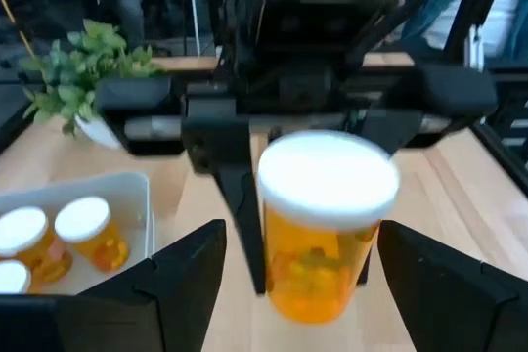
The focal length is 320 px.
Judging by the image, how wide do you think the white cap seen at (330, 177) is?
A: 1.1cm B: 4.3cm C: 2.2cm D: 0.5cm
B
